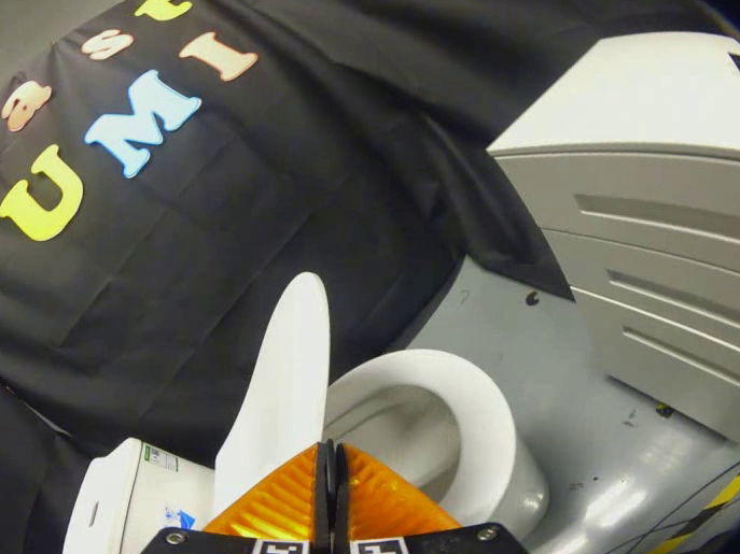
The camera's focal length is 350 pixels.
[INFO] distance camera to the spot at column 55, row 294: 75.9 centimeters
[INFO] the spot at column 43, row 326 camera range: 72.7 centimeters
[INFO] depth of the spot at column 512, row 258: 103.1 centimeters
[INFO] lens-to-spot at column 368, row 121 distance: 106.1 centimeters
